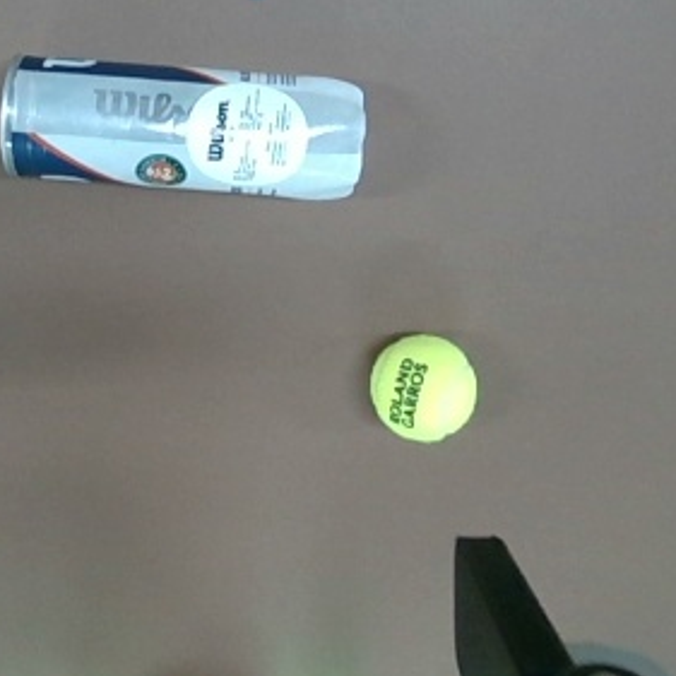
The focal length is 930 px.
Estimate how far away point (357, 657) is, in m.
0.69
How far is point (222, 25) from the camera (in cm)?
59.4
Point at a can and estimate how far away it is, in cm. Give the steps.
Location: (138, 126)
Edges: (0, 113), (362, 141)
Apparent span = sqrt((362 - 0)**2 + (141 - 113)**2) = 363 px
True span ~ 20.9 cm
Depth = focal length * true span / apparent span = 930 * 20.9 / 363 = 53.5 cm
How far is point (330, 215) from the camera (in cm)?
62.1
